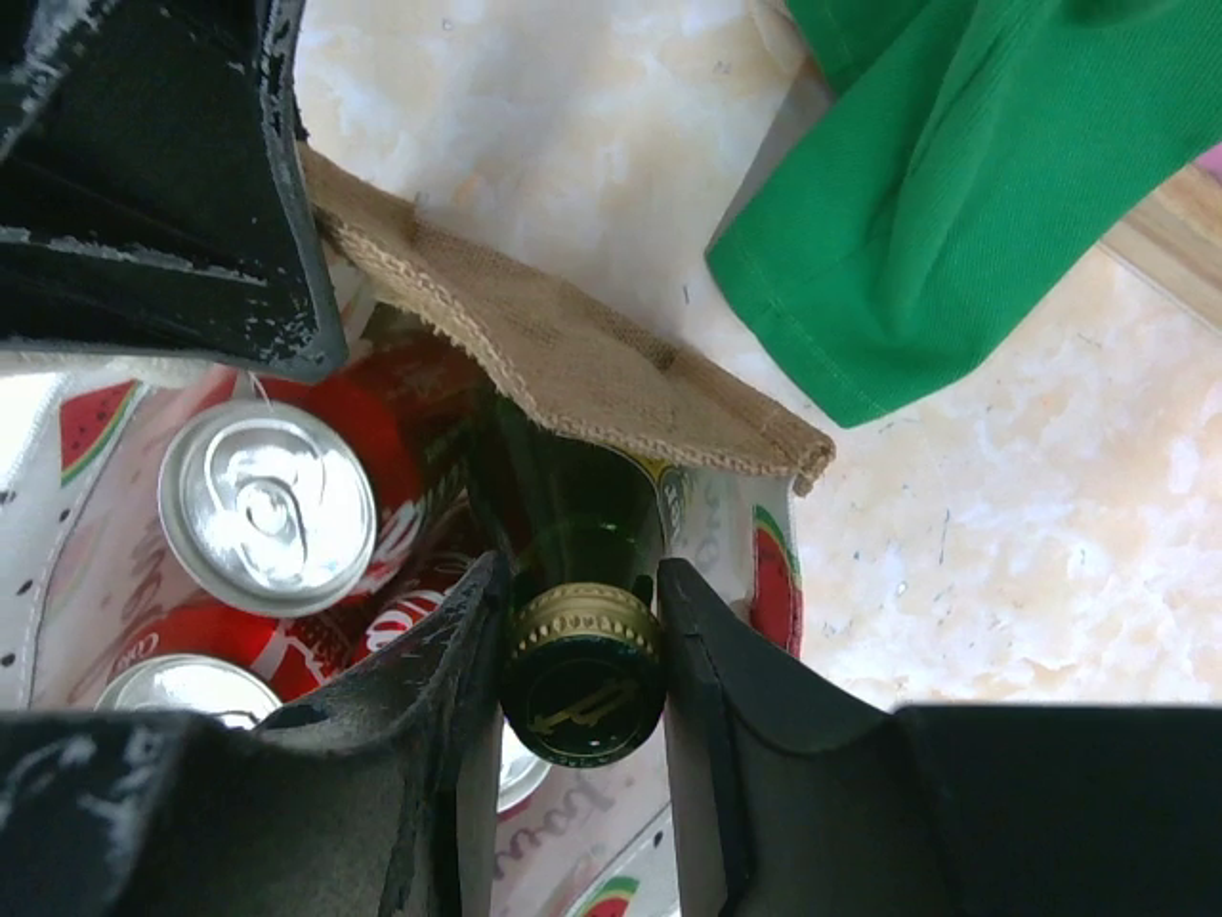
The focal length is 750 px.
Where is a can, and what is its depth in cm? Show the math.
Position in the image: (264, 495)
Edge pixels: (159, 508), (375, 508)
Size in pixels = 375 − 159 = 216 px
True size ≈ 5.0 cm
Distance from the camera = focal length × true size / size in pixels = 750 × 5.0 / 216 = 17.4 cm
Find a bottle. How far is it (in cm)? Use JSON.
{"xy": [566, 505], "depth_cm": 15.7}
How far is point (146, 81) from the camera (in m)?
0.093
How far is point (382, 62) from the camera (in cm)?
26.6
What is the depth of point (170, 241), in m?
0.117
